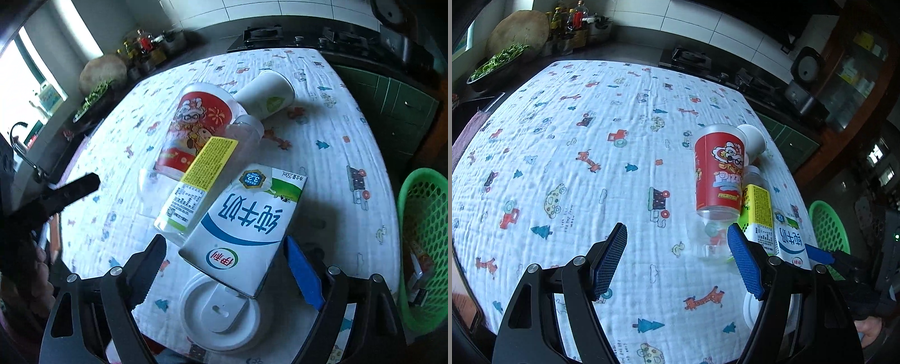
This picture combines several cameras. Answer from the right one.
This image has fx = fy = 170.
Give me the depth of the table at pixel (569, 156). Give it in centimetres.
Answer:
23.1
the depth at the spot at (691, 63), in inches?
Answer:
29.0
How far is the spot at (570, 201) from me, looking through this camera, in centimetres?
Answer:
19.5
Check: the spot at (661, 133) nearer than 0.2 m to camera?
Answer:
no
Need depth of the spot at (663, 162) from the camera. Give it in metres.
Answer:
0.277
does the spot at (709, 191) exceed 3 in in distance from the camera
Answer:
yes
